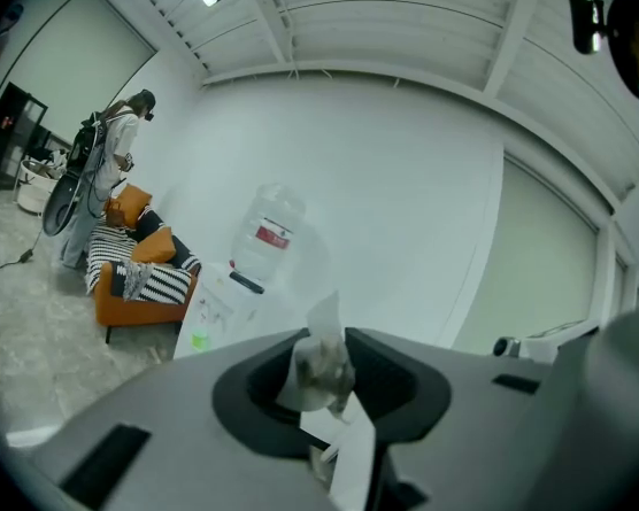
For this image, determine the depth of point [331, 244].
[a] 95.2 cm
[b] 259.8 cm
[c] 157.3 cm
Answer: a
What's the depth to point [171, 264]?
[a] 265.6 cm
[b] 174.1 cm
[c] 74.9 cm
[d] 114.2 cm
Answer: d
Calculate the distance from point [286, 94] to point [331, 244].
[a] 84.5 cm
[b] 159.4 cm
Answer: b
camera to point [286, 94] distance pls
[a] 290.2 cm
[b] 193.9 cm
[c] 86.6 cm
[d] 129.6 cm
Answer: d
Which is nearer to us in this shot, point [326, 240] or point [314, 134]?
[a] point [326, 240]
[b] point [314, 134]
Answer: a
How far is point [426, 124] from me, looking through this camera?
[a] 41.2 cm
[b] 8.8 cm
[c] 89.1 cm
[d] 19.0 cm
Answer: c
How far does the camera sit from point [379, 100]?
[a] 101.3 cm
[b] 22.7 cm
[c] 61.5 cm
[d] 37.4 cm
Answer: a
